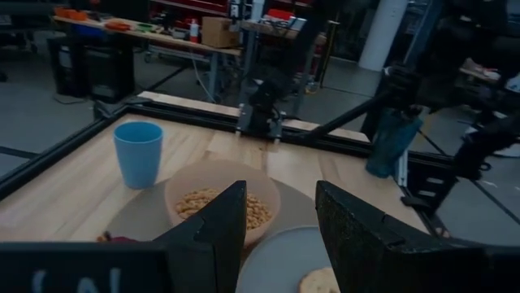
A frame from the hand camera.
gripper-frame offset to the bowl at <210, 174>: 10 centimetres left, then 15 centimetres down, then 33 centimetres forward
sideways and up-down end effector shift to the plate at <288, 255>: 3 centimetres right, then 23 centimetres down
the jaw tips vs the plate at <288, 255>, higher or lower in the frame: higher
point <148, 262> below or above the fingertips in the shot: below
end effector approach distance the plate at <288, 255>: 22 centimetres
